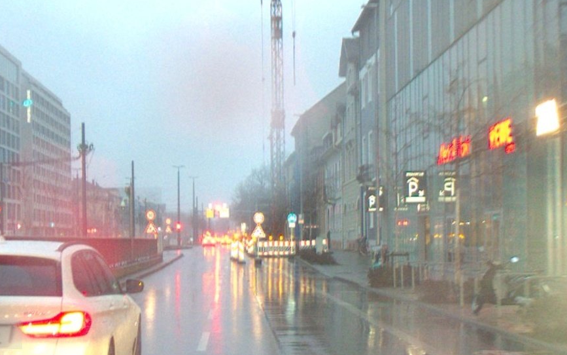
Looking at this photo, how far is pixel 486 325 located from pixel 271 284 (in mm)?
57633

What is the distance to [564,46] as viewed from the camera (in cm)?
1728

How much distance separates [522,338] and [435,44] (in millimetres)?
32900

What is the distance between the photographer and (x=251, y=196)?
2527 inches

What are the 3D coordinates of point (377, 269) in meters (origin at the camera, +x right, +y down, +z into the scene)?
(3.66, 3.43, 41.33)

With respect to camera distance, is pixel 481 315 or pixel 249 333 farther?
pixel 249 333

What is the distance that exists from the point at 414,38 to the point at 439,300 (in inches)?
1175

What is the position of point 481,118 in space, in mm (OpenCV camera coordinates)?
(4989, -1416, 27153)

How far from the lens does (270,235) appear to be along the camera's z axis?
211ft

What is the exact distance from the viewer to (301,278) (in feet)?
255

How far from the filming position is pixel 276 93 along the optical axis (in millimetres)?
64155

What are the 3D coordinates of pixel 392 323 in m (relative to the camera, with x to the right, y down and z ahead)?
(3.77, 4.81, 36.69)

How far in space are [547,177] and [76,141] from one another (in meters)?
26.3

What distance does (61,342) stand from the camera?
283 inches

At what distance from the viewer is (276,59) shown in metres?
64.1

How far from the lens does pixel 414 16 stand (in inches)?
2163

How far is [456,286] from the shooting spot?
26.7m

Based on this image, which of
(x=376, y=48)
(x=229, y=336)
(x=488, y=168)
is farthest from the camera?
(x=376, y=48)

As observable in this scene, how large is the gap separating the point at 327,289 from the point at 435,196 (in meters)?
29.3

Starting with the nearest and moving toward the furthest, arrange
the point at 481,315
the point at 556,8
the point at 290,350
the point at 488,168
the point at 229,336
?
the point at 556,8 → the point at 481,315 → the point at 488,168 → the point at 229,336 → the point at 290,350

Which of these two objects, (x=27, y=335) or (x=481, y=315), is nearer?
(x=27, y=335)

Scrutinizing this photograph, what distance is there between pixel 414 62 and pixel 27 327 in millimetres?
48798

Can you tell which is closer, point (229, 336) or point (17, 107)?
point (17, 107)
